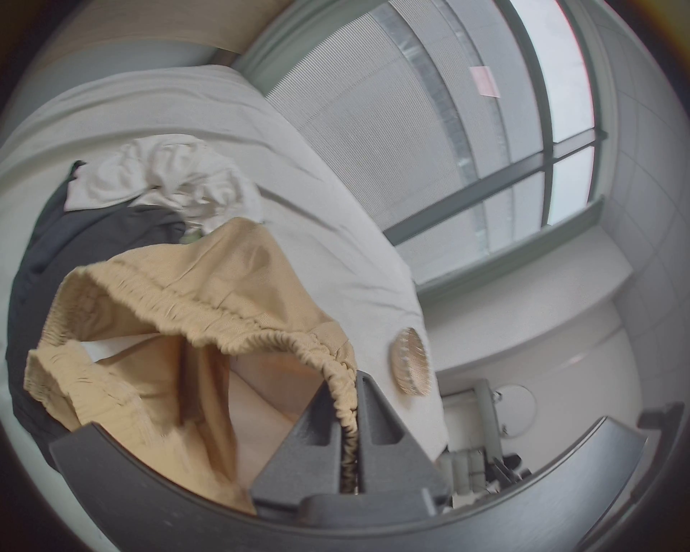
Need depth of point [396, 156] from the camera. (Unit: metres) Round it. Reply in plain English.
The estimated depth of point [396, 156] from the camera is 1.07m.
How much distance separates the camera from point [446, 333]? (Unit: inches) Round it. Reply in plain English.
The estimated depth of point [446, 333] from the camera is 74in.
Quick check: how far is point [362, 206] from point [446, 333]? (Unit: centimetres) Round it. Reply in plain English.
Point [362, 206] and point [446, 333] are 162cm apart.
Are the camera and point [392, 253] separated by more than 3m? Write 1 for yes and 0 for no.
0
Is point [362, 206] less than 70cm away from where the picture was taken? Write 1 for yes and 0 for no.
0
